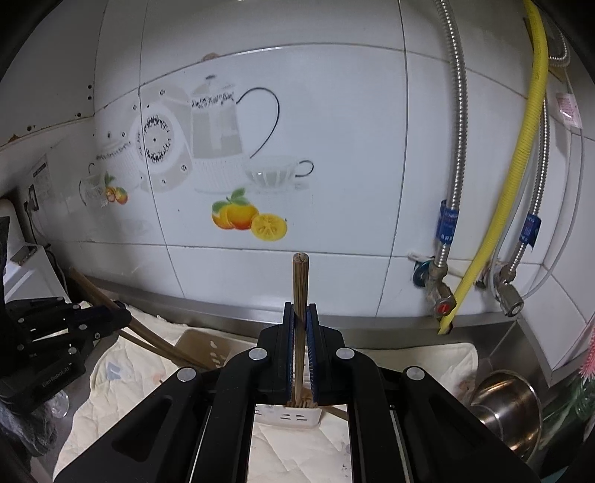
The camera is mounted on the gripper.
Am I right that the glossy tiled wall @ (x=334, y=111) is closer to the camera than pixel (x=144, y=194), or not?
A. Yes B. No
A
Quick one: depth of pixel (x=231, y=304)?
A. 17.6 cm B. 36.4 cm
B
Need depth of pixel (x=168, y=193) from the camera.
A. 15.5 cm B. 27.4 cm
B
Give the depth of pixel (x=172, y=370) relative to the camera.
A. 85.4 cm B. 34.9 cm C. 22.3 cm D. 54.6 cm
B
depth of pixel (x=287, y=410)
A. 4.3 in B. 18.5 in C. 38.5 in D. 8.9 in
D
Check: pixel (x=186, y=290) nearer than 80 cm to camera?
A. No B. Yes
B
